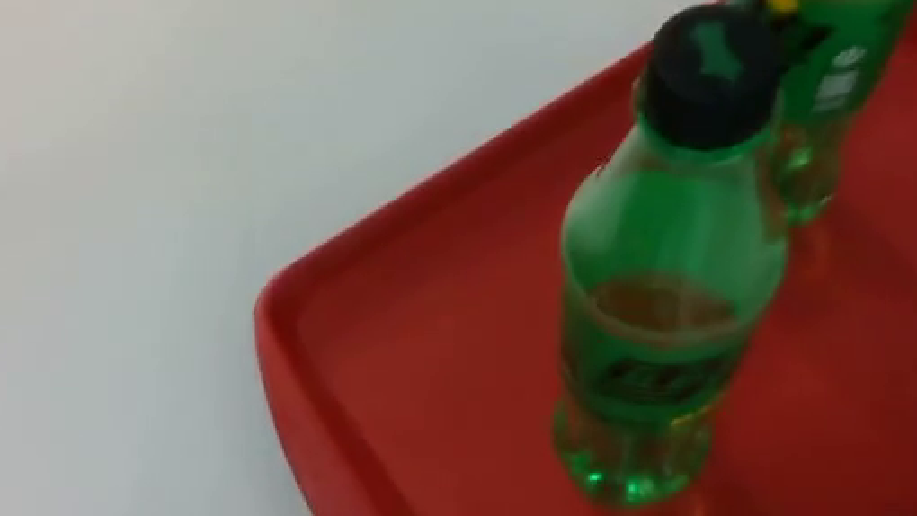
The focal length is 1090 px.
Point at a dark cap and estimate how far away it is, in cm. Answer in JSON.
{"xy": [709, 90], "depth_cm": 23.7}
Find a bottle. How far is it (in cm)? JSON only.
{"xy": [673, 236], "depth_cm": 27.7}
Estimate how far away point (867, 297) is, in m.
0.473
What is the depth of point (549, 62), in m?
0.541
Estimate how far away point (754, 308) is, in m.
0.298
